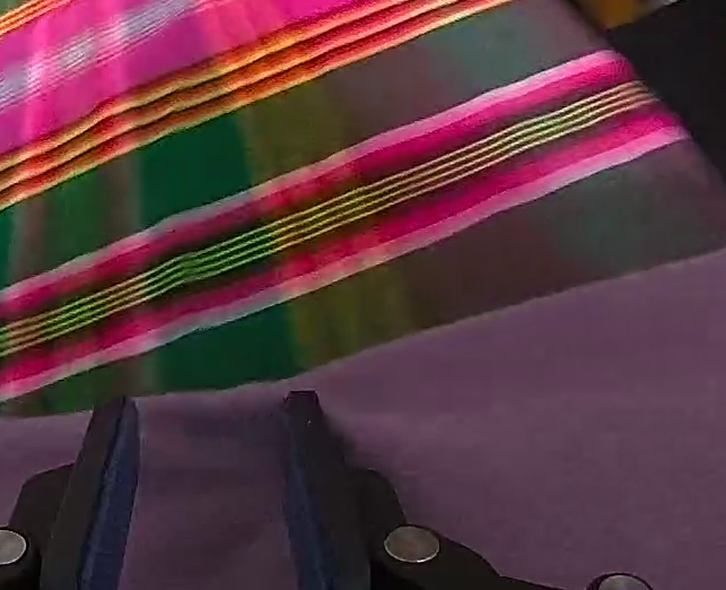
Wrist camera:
Guess how far the spot at (562,14) is from the lens. Answer in cm. No need to be exact.
20

Need to know how much deeper the spot at (565,27) is than the spot at (708,473). Answer in cm. No need to be exact.
9

Give me the depth of the spot at (479,355). Answer in cm. No need to be exact.
12

Please compute the straight-line distance between the spot at (718,25) and the spot at (562,14). Answer in cm. No need to be exact.
50

please estimate depth for the spot at (718,25)
Answer in cm. No need to be exact.
58

The spot at (61,205) is how far from the spot at (708,473)? Answer in cm. No need to be exact.
19

